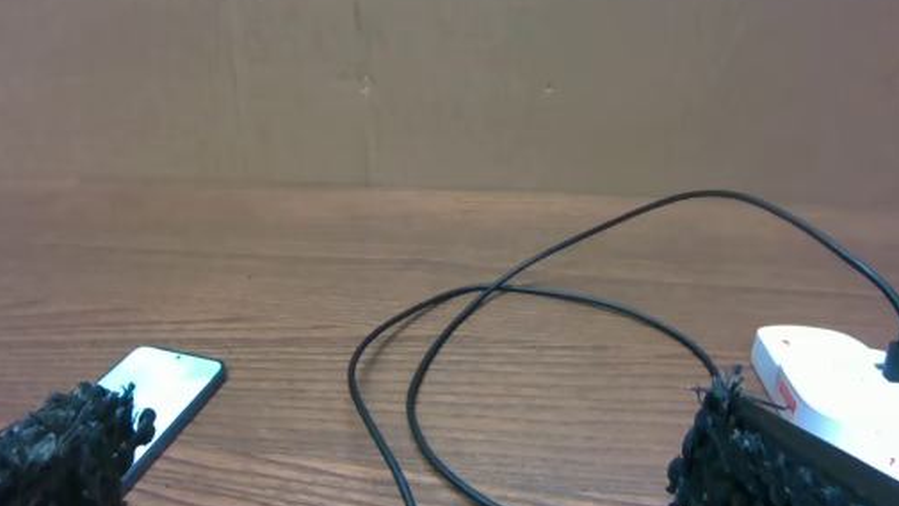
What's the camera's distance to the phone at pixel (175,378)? about 375 mm
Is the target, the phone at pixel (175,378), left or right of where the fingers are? left
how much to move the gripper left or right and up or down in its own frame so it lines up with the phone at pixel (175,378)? 158 mm left, 187 mm down
